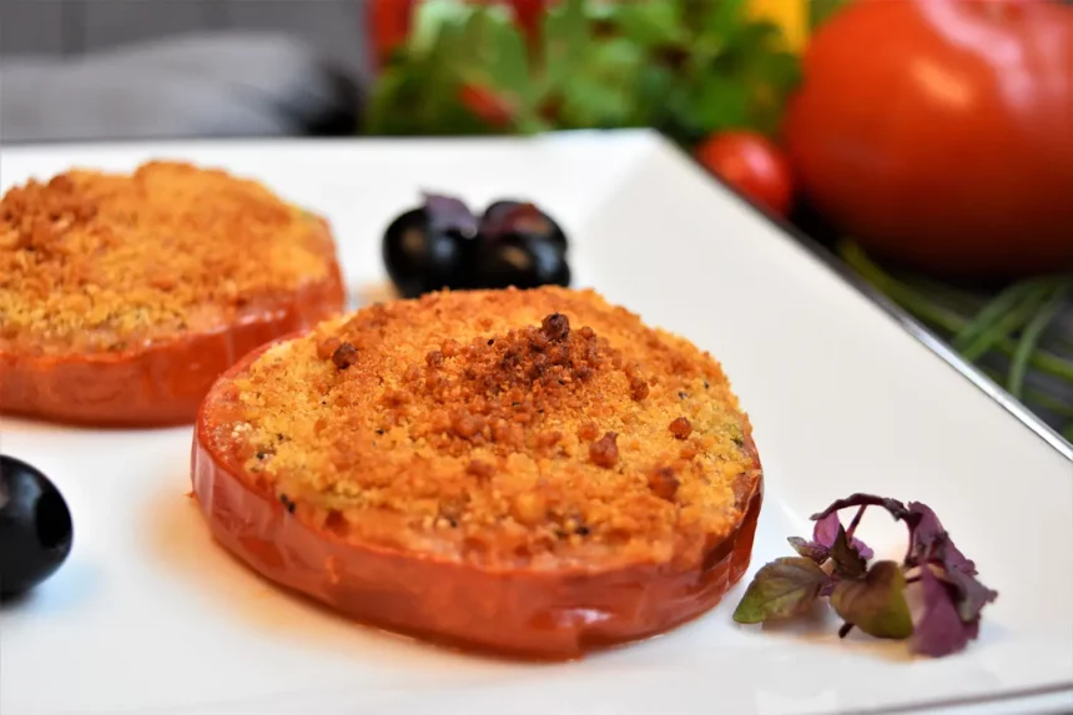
Operator: What length does the golden brown crumb crust at (497, 433) have?
Robot: around 3.0 inches
Operator: Estimate the distance from the camera to the black olive at (518, 263).
Robot: 12.1 inches or so.
Operator: Which is closer to where the photo was taken from, the whole red tomato at (750, 167) or the purple basil sprig?
Robot: The purple basil sprig sits closer.
